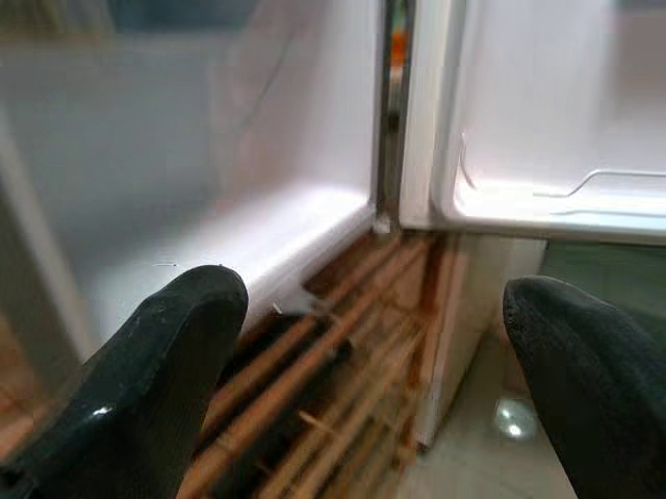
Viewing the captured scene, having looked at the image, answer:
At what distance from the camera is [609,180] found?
436mm

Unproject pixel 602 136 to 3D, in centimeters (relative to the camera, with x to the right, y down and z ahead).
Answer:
(26.9, -11.1, 42.3)

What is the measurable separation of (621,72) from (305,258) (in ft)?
1.157

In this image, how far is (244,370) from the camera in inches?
13.46

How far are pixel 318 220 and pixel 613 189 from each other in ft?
1.055

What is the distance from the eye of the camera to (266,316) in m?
0.369

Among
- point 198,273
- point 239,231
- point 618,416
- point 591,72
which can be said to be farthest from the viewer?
point 239,231

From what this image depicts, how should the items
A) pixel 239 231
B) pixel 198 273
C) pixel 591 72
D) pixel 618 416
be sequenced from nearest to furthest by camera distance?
1. pixel 618 416
2. pixel 198 273
3. pixel 591 72
4. pixel 239 231

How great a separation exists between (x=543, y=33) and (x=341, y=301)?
324mm

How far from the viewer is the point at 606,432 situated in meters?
0.066

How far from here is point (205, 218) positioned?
1.671 ft

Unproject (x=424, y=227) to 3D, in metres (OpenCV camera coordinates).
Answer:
(0.104, -0.023, 0.500)

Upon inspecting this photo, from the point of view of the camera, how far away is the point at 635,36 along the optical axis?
0.384 meters

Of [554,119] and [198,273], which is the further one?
[554,119]

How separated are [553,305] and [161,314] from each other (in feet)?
0.235

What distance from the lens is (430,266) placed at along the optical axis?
667 millimetres

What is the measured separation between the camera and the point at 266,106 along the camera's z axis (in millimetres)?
535

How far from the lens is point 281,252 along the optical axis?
1.466 feet

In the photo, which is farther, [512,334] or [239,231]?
[239,231]

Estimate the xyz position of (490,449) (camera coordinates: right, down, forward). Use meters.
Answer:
(0.352, 0.462, 0.954)

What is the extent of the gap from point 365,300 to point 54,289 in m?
0.300

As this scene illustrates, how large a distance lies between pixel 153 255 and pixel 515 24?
0.417m

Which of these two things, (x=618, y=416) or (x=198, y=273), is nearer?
(x=618, y=416)
